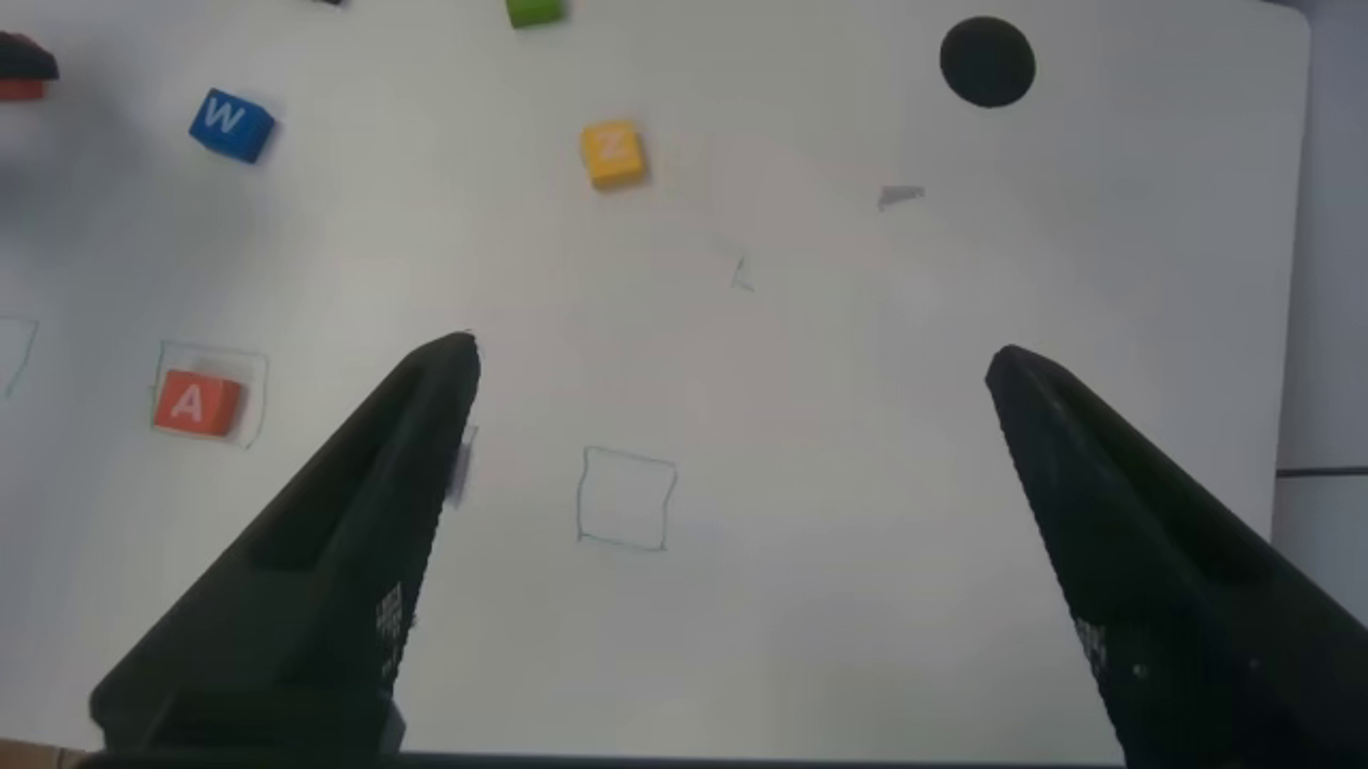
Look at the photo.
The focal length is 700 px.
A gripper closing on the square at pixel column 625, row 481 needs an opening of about 5 cm.
